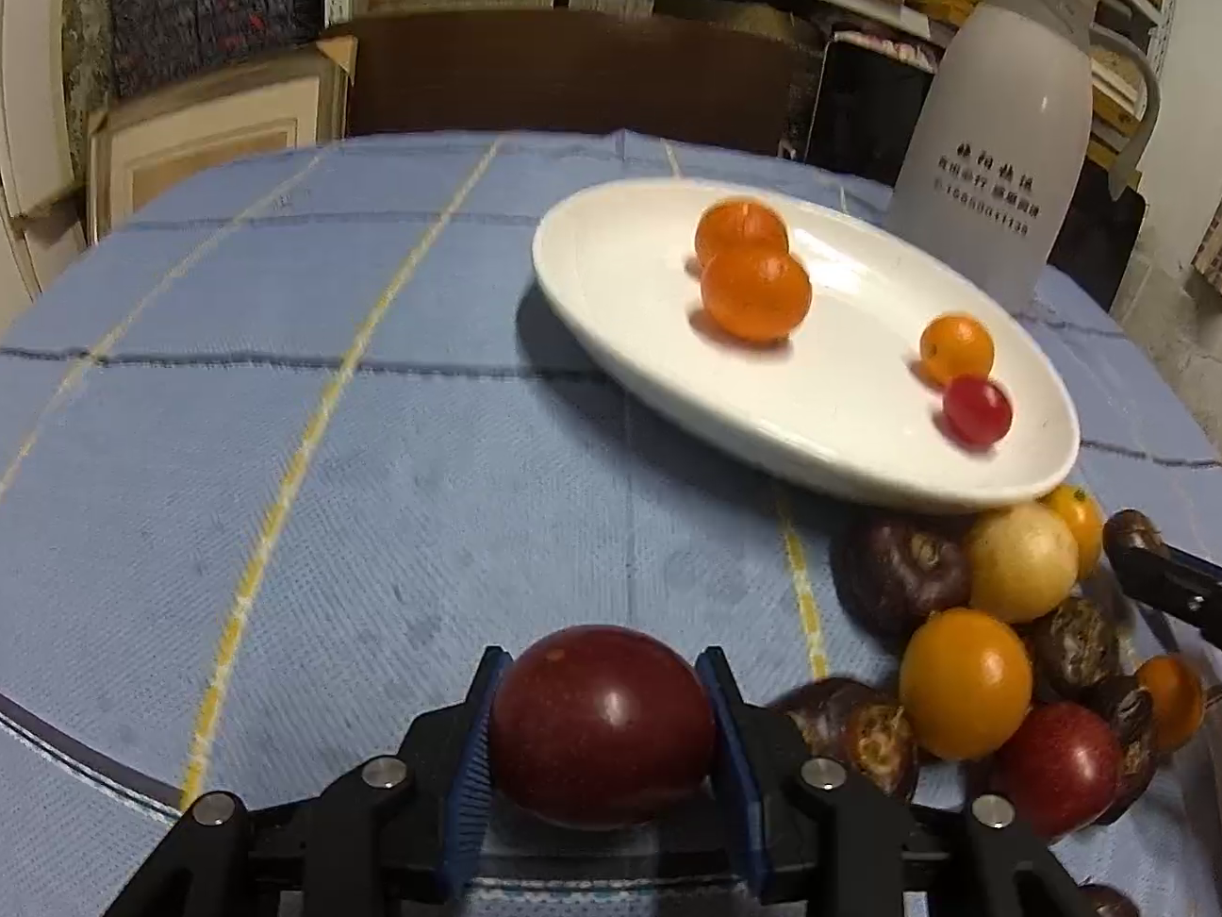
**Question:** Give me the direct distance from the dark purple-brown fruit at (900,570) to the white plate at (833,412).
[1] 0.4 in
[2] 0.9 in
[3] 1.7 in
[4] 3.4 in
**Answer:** 4

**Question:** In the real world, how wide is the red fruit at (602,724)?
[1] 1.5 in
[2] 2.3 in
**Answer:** 1

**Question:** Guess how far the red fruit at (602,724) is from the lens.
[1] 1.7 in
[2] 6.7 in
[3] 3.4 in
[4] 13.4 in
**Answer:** 3

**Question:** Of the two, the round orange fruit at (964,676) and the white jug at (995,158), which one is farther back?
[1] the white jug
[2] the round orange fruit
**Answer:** 1

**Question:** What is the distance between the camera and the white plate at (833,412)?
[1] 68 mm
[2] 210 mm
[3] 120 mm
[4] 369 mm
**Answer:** 2

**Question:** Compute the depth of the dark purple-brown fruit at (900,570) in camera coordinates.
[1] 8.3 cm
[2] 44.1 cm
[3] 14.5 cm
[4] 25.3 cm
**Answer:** 3

